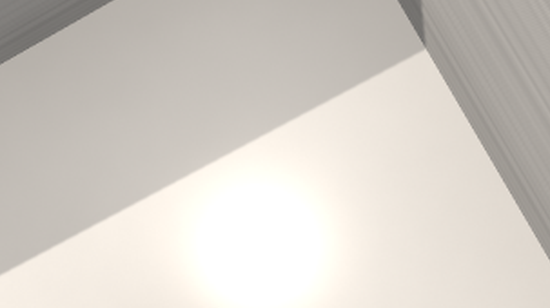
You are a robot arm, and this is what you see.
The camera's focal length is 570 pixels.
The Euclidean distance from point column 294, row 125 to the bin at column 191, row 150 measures 3.0 cm.
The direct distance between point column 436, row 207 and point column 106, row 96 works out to 9.7 cm.
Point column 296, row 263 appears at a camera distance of 15.8 cm.
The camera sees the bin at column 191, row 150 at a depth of 16.2 cm.
